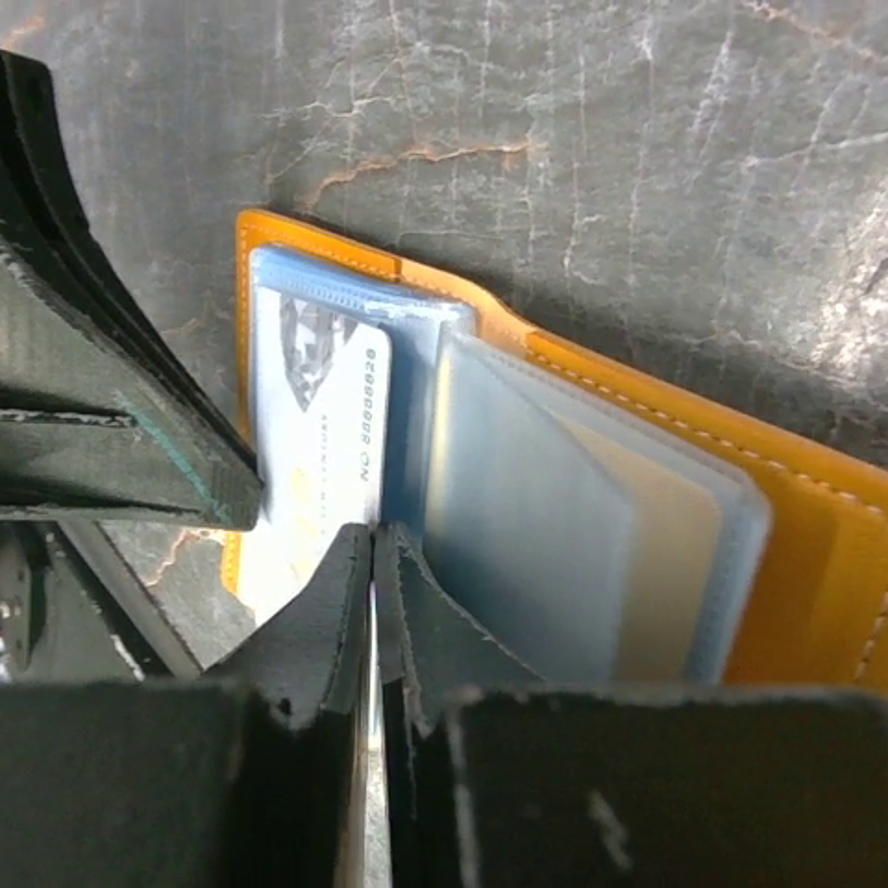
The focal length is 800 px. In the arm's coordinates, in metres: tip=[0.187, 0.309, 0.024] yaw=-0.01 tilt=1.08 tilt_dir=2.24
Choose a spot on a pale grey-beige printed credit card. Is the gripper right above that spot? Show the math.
Pale grey-beige printed credit card: at (322, 435)
Where the gripper would land: (436, 525)
Error right in the image ≈ -0.019 m
Error up in the image ≈ 0.018 m
Image right, in the arm's axes = (cos(yaw), sin(yaw)) = (cos(-0.01), sin(-0.01)) = (1.000, -0.010)
Image up, in the arm's axes = (-sin(yaw), cos(yaw)) = (0.010, 1.000)
Move = error right · image right + error up · image up = -0.019 · (1.000, -0.010) + 0.018 · (0.010, 1.000) = (-0.019, 0.018) m
New position = tip + move = (0.187, 0.309) + (-0.019, 0.018) = (0.168, 0.327) m
Length of the move = √((-0.019)² + 0.018²) = 0.026 m
Lined up (within 0.02 m)? 0.026 ≥ 0.02, so no
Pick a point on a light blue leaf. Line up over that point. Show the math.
Light blue leaf: at (526, 528)
Where the gripper would land: (436, 525)
Error right in the image ≈ 0.032 m
Error up in the image ≈ 0.007 m
Image right, in the arm's axes = (cos(yaw), sin(yaw)) = (cos(-0.01), sin(-0.01)) = (1.000, -0.010)
Image up, in the arm's axes = (-sin(yaw), cos(yaw)) = (0.010, 1.000)
Move = error right · image right + error up · image up = 0.032 · (1.000, -0.010) + 0.007 · (0.010, 1.000) = (0.032, 0.007) m
New position = tip + move = (0.187, 0.309) + (0.032, 0.007) = (0.219, 0.316) m
Length of the move = √(0.032² + 0.007²) = 0.033 m
Lined up before moving (within 0.02 m)? 0.033 ≥ 0.02, so no
